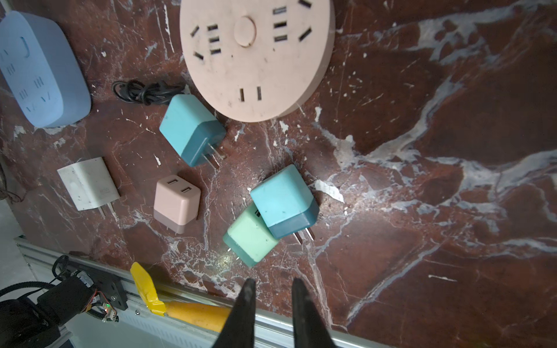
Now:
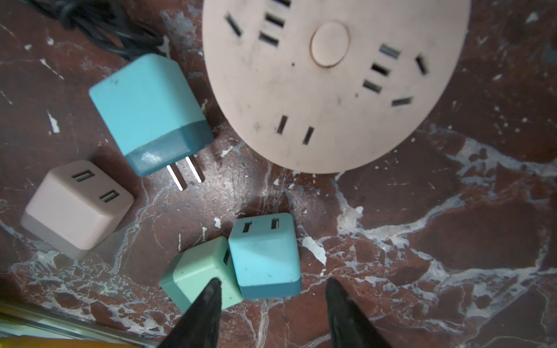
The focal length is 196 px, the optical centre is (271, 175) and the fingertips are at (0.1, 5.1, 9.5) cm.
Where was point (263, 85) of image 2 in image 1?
[222, 77]
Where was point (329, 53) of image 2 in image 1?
[246, 36]
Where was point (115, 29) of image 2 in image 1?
[161, 92]
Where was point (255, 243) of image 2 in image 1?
[264, 188]
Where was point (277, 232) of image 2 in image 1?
[276, 175]
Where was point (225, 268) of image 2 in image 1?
[257, 218]
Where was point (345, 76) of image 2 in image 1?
[261, 43]
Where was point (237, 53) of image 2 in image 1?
[205, 69]
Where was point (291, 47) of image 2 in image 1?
[227, 47]
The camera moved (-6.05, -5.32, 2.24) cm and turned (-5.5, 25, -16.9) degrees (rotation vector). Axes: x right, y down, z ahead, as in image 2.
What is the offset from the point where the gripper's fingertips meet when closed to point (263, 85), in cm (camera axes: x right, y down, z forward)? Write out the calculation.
Match in image 1: (222, 77)
Lens distortion: small
With the camera's turn undone = (222, 77) rotated by (5.5, -25, 16.9) degrees = (154, 0)
Parallax in x = 154 - 263 = -109 px
Pixels from centre = 154 - 271 = -117 px
Depth = (focal length * move right - pixels from centre * move ahead) / parallax = (196 * (-6.05) - (-117) * 2.24) / (-109) = (-1185.8 - (-262.08)) / (-109) = -923.72 / (-109) = 8.5 cm
Right of the camera: about -0.4 cm
Down from the camera: about -3.7 cm
From the fingertips = (right, down, depth) - fingertips = (-0.4, -3.7, 8.5) - (0.1, 5.1, 9.5) = (-0.5, -8.8, -1.0) cm
Would closing now pinch that exact spot? no
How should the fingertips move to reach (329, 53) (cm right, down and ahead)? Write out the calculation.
Match in image 1: (246, 36)
Lens distortion: small
With the camera's turn undone = (246, 36) rotated by (5.5, -25, 16.9) degrees = (200, -30)
Parallax in x = 200 - 329 = -129 px
Pixels from centre = 200 - 271 = -71 px
Depth = (focal length * move right - pixels from centre * move ahead) / parallax = (196 * (-6.05) - (-71) * 2.24) / (-129) = (-1185.8 - (-159.04)) / (-129) = -1026.76 / (-129) = 8.0 cm
Right of the camera: about 2.4 cm
Down from the camera: about -4.6 cm
From the fingertips = (right, down, depth) - fingertips = (2.4, -4.6, 8.0) - (0.1, 5.1, 9.5) = (2.3, -9.7, -1.5) cm
Would closing now pinch that exact spot? no
